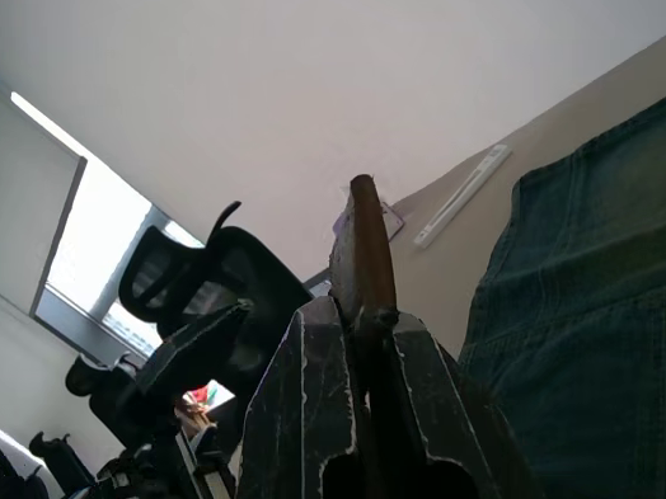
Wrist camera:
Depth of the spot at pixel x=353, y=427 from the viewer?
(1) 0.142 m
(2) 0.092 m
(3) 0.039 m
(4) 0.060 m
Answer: (4) 0.060 m
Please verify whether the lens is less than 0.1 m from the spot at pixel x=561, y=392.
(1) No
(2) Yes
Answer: (1) No
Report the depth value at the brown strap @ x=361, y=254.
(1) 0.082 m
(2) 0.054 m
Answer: (1) 0.082 m
